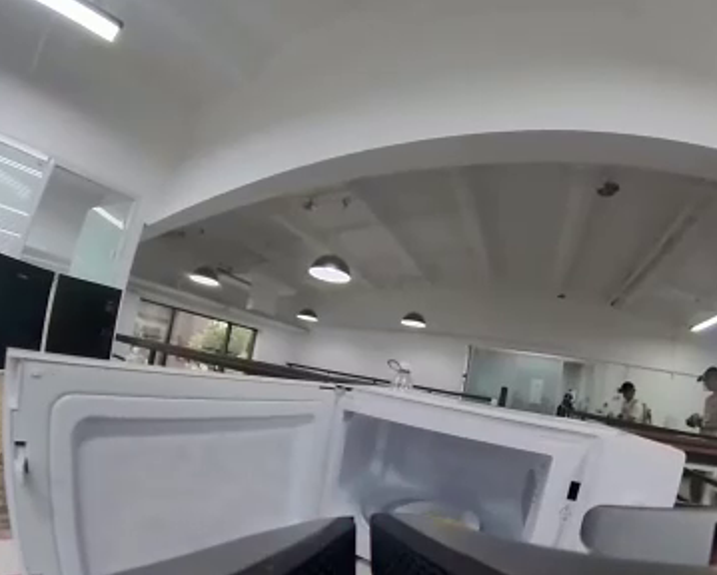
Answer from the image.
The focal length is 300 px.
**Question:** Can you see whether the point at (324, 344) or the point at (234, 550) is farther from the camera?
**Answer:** The point at (324, 344)

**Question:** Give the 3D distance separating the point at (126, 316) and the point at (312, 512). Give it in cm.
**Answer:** 461 centimeters

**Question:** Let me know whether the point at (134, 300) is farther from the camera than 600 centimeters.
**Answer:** Nope

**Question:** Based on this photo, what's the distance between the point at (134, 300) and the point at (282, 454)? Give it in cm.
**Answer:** 464 centimeters

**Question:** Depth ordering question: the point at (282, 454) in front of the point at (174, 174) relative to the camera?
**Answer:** Yep

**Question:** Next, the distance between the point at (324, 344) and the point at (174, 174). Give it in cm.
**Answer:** 309 centimeters

